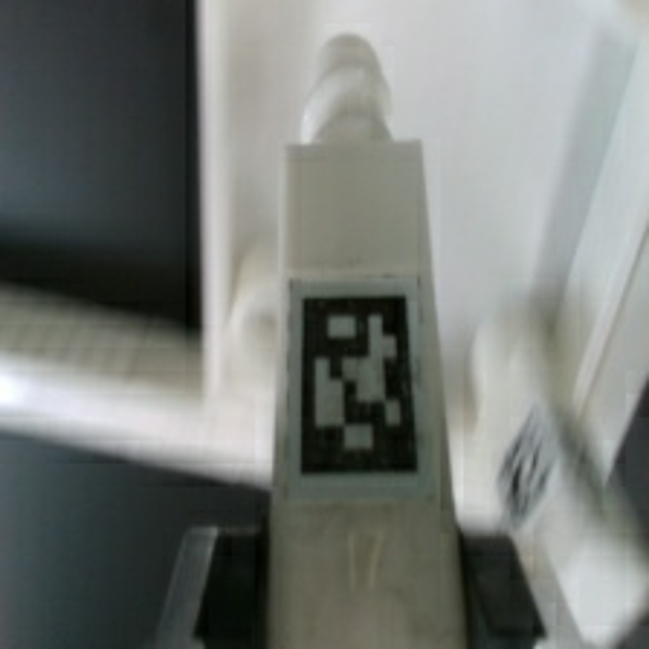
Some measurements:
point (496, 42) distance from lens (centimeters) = 17.1
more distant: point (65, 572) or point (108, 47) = point (65, 572)
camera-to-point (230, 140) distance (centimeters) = 18.5
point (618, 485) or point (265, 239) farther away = point (618, 485)
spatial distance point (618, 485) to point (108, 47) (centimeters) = 26.4
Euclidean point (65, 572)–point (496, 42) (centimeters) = 27.6
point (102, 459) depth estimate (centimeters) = 23.9
